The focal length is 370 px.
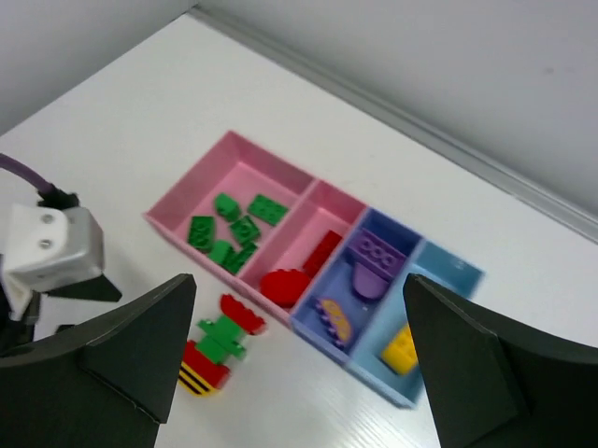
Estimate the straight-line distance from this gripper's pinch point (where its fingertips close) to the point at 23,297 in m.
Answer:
0.191

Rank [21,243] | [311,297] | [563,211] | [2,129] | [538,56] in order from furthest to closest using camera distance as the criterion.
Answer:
[2,129] > [563,211] > [538,56] > [311,297] > [21,243]

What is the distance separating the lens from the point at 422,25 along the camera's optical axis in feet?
1.687

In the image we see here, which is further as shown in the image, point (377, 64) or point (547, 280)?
point (377, 64)

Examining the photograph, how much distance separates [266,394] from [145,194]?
335 mm

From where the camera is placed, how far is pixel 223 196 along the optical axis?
50.0 centimetres

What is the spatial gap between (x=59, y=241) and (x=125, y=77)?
0.572 meters

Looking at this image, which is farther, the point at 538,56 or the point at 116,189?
the point at 116,189

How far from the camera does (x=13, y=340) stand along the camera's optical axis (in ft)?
0.763

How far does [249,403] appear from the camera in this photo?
1.357 feet

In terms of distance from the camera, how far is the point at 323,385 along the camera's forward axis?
419 mm

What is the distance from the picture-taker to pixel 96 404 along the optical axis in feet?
0.255

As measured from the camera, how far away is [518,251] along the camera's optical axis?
0.486 meters

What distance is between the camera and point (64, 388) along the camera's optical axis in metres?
0.067

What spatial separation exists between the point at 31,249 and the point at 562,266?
1.839ft

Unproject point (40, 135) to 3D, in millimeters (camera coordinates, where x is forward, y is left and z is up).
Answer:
(609, 444, 156)

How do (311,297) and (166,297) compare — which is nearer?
(166,297)

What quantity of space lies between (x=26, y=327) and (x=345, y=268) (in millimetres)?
336

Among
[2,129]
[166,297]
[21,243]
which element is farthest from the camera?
[2,129]

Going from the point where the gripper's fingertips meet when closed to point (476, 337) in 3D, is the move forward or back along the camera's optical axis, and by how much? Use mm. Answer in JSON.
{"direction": "back", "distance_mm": 61}

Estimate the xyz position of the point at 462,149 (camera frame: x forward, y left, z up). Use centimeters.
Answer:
(58.2, -25.0, 12.5)

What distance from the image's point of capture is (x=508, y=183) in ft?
1.785

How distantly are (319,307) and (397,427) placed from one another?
155 mm

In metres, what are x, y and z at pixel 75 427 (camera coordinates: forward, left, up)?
(0.071, 0.045, -0.039)

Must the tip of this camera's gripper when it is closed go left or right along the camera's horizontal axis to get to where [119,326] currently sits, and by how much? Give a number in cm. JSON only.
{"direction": "left", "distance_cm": 4.3}

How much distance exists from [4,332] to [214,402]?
0.240m

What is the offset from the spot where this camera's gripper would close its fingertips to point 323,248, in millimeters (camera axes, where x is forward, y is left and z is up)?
(320, -26, -4)
